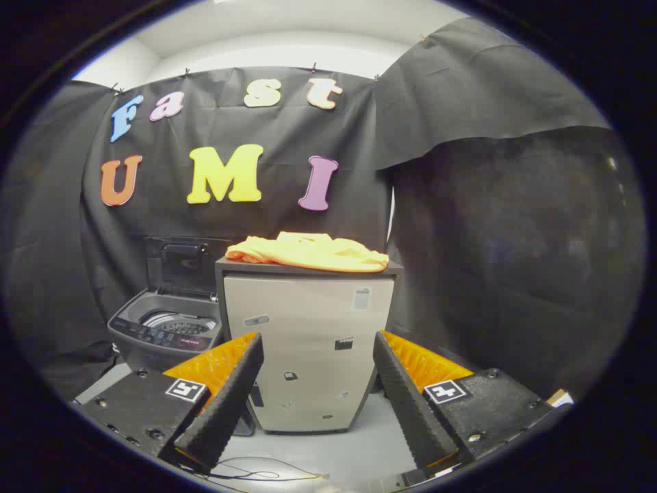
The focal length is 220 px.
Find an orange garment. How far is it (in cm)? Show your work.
Pixel: (309, 250)
Opposite edges: (239, 243), (388, 258)
Apparent size = √((388 - 239)² + (258 - 243)²) = 150 px
Real size ≈ 32.7 cm
Depth = focal length · real size / apparent size = 220 · 32.7 / 150 = 48.0 cm
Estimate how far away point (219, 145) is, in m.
0.849
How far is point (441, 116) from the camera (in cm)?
48.1
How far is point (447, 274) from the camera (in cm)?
68.3
